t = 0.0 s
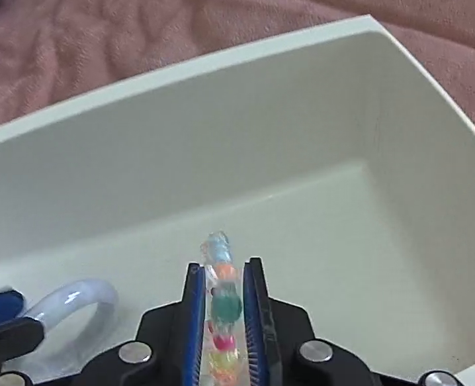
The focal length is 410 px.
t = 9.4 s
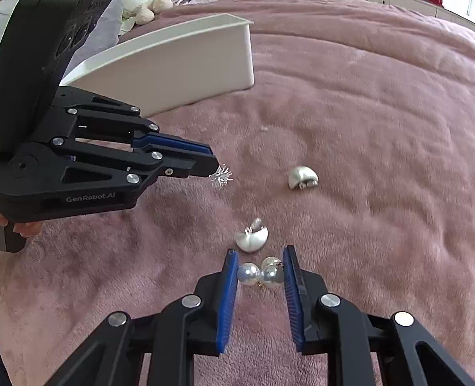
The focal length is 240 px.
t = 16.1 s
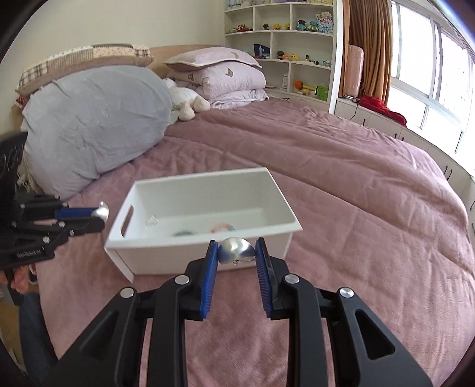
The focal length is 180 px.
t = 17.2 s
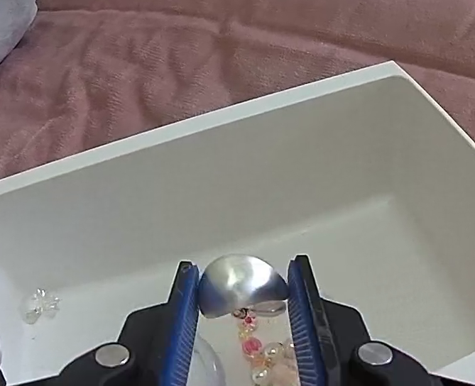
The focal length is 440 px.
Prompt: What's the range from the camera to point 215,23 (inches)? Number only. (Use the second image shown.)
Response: 14.2

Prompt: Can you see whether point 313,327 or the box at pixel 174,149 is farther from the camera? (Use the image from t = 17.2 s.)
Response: box at pixel 174,149

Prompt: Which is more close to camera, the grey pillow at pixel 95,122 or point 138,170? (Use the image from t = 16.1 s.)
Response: grey pillow at pixel 95,122

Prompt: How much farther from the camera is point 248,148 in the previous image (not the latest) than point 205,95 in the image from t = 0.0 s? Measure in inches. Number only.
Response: 16.1

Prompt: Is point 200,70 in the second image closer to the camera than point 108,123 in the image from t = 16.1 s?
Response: yes

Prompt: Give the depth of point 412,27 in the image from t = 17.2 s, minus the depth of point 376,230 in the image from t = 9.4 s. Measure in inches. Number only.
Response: 8.2

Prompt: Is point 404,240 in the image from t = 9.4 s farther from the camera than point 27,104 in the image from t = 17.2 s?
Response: no

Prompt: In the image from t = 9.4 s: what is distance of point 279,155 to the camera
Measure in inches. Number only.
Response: 8.8

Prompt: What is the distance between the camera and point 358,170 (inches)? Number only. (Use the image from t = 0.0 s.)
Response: 9.8

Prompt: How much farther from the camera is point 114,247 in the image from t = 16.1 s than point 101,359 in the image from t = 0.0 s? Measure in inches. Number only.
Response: 5.1

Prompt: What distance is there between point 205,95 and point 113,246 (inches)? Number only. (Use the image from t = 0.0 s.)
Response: 4.6

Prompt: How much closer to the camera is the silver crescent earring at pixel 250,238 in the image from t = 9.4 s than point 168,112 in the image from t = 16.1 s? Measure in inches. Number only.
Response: 17.1

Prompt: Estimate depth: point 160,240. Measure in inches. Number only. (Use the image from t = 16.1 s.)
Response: 8.7

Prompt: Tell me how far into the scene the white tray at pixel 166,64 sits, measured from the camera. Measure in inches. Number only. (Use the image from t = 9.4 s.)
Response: 10.2

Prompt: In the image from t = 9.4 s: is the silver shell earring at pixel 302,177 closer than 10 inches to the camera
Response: yes

